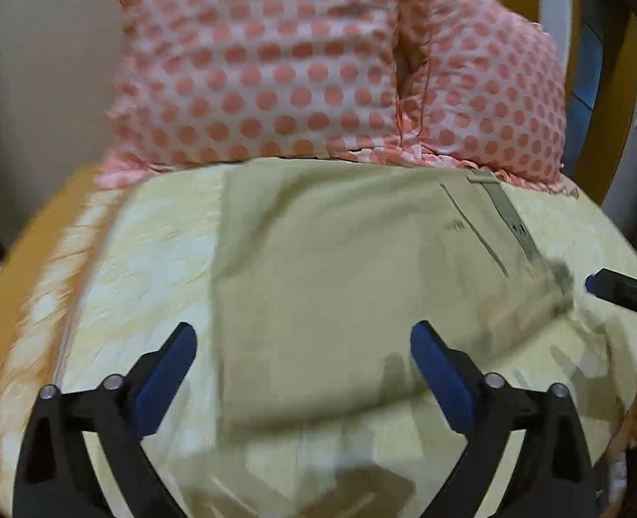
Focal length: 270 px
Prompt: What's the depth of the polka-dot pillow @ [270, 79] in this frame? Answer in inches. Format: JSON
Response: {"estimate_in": 11.5}

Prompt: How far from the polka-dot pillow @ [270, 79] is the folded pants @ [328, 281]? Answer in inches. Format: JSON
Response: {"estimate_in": 10.9}

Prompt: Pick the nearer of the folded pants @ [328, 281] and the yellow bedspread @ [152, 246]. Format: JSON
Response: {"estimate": "folded pants"}

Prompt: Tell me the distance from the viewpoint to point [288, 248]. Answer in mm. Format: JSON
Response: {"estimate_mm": 204}

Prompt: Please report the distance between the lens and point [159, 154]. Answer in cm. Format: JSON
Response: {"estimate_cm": 32.0}

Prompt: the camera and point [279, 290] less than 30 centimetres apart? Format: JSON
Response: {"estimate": true}

